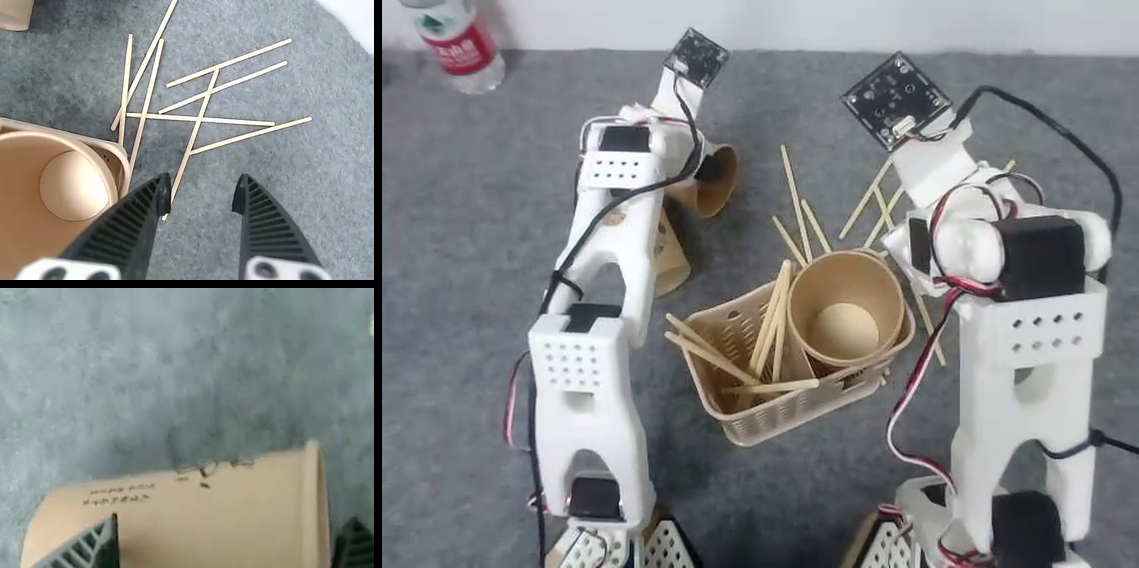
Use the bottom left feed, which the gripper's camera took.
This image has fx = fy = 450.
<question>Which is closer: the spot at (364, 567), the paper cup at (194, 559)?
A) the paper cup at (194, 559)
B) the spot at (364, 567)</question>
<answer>B)</answer>
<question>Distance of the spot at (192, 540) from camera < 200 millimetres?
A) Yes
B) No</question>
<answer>A)</answer>
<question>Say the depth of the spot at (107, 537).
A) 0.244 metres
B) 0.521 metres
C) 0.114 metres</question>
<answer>C)</answer>
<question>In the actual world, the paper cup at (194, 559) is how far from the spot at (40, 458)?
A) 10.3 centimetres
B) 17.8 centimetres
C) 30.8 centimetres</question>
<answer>A)</answer>
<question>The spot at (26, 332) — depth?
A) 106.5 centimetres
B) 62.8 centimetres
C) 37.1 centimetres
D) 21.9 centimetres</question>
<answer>D)</answer>
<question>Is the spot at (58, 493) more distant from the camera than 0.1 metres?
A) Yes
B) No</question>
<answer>A)</answer>
